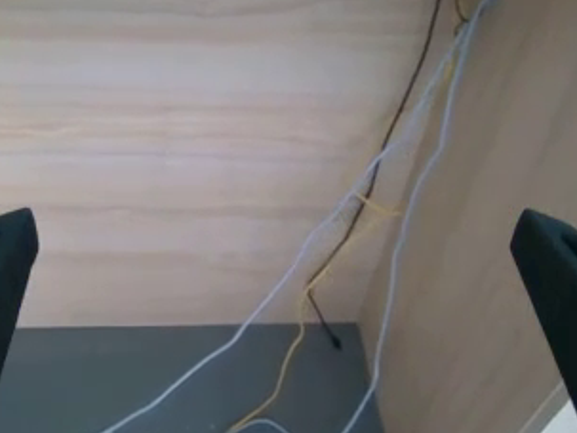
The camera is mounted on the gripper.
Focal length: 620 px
Tell me the distance from the viewpoint to the point at (16, 386). [m]
About 1.111 metres.
For the point at (162, 142) and the point at (109, 8), how much farther from the camera is the first (m)?
About 0.144 metres.
Estimate the camera's range to the point at (238, 428). [m]
About 1.116 metres.
does the point at (88, 50) exceed 1 metre in distance from the camera
(Y/N)
N.
In terms of distance from the camera, does the point at (301, 126) exceed the point at (63, 350)? (Y/N)
N.
Taking depth into account, what's the distance between the point at (301, 126) and the point at (238, 428) (m)?
About 0.534 metres.
